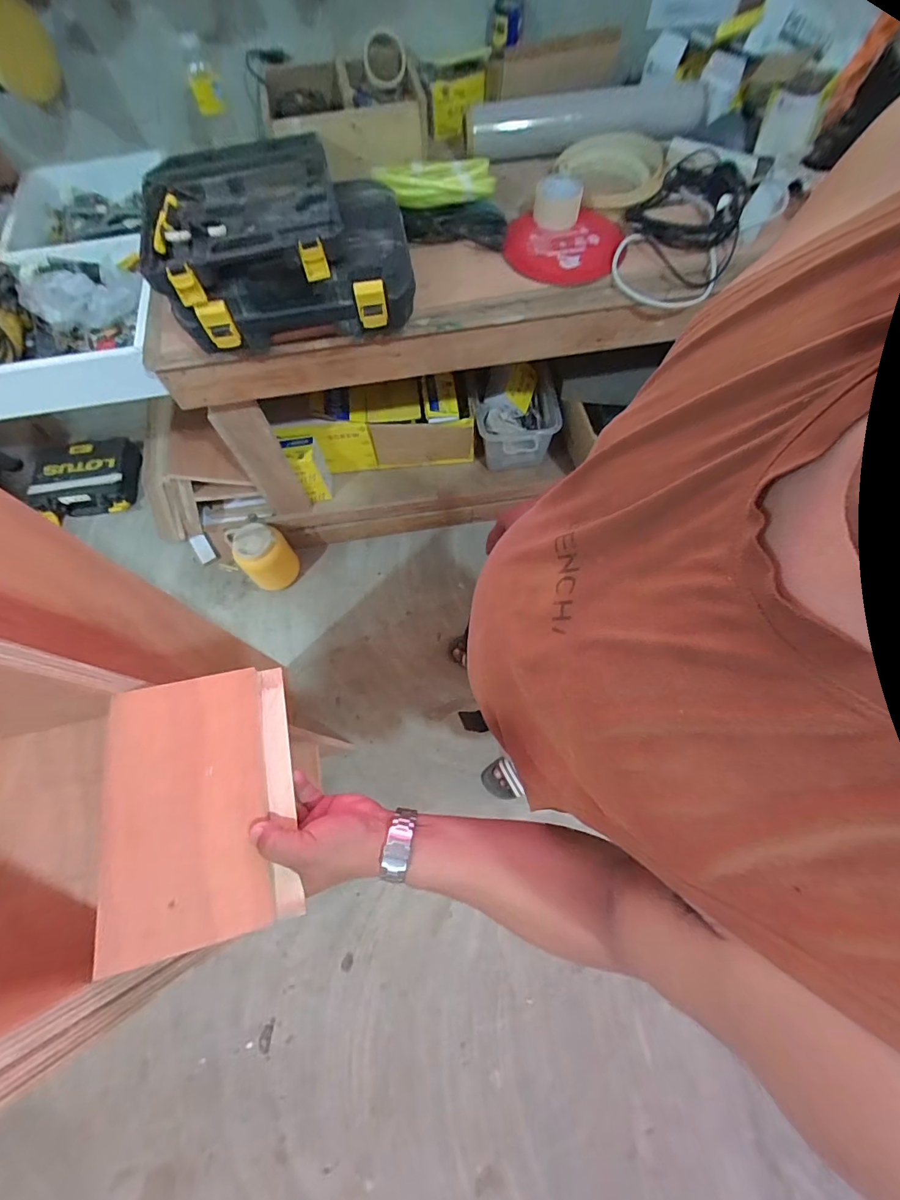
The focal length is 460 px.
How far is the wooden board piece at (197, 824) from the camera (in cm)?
40.2
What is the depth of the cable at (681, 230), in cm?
89.8
